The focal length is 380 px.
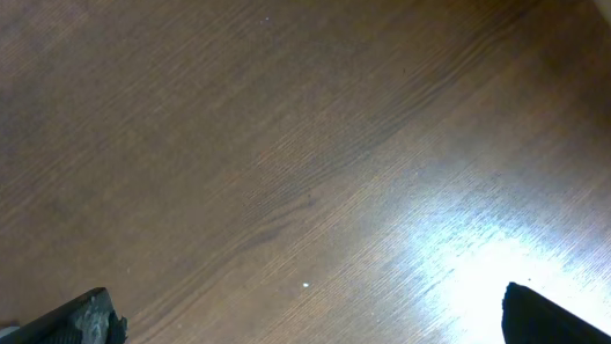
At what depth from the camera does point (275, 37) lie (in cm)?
37.3

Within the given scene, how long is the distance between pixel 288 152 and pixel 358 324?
0.633ft

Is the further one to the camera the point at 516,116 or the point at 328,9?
the point at 516,116

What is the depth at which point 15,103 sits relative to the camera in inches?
13.48

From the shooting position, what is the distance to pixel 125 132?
0.36 meters

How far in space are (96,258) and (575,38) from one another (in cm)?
55.1

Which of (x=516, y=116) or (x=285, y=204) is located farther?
(x=516, y=116)

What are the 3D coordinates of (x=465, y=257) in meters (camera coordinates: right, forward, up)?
(0.171, 0.405, -0.092)

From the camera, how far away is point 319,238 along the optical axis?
0.38 meters

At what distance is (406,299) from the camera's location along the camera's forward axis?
0.40m

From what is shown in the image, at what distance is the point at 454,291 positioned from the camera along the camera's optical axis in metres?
0.40

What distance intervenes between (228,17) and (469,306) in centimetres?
39.1

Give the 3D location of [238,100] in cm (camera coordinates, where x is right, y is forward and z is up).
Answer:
(-6.6, 37.0, 7.1)

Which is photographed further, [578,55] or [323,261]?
[578,55]

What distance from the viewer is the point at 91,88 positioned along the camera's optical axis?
35.1cm

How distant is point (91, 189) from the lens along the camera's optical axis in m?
0.35

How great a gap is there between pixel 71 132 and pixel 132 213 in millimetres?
96

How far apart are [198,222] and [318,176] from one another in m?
0.13

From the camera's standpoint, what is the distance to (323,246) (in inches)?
15.13

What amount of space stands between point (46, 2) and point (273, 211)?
294mm

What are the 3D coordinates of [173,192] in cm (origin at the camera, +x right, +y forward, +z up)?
(-13.0, 36.3, -2.0)
